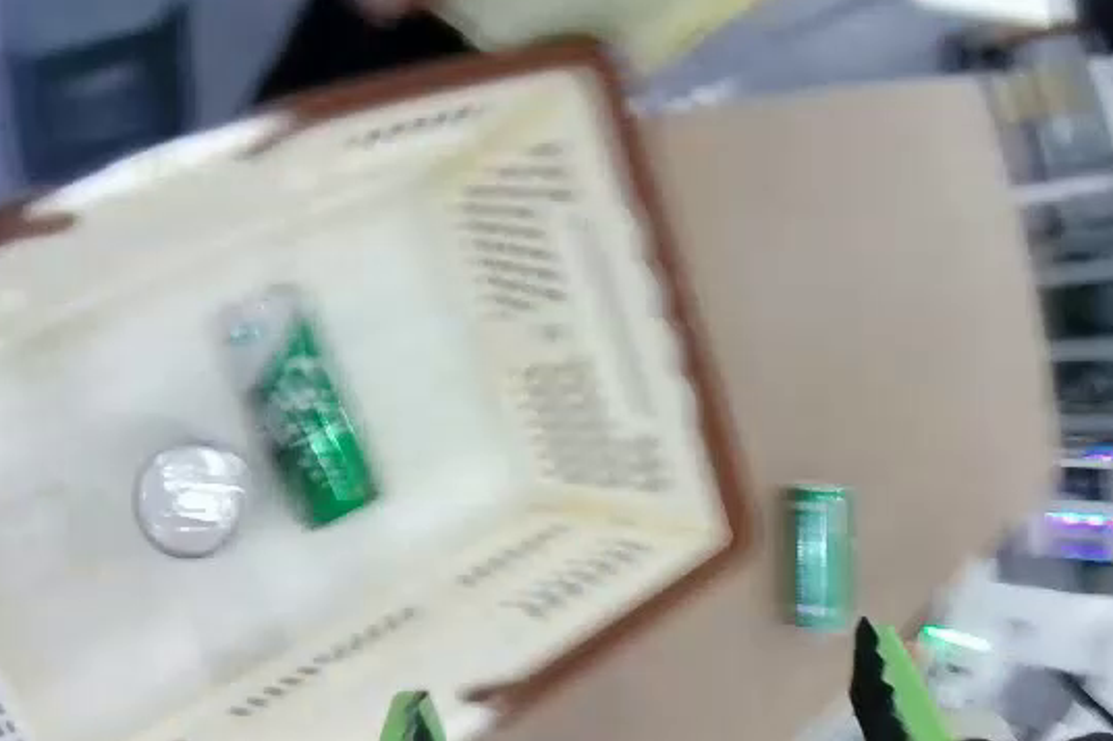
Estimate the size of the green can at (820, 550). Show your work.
Real size ≈ 13.0 cm
Edges: (819, 485), (823, 629)
Size in pixels = sqrt((823 - 819)^2 + (629 - 485)^2) = 144 px
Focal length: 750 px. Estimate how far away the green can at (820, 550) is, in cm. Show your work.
Distance = focal length * real size / size in pixels = 750 * 13.0 / 144 = 67.7 cm
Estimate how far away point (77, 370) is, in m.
0.353
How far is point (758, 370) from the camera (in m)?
0.634
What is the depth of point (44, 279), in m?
0.247
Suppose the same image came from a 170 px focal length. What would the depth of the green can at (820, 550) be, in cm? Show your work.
Distance = focal length * real size / size in pixels = 170 * 13.0 / 144 = 15.3 cm
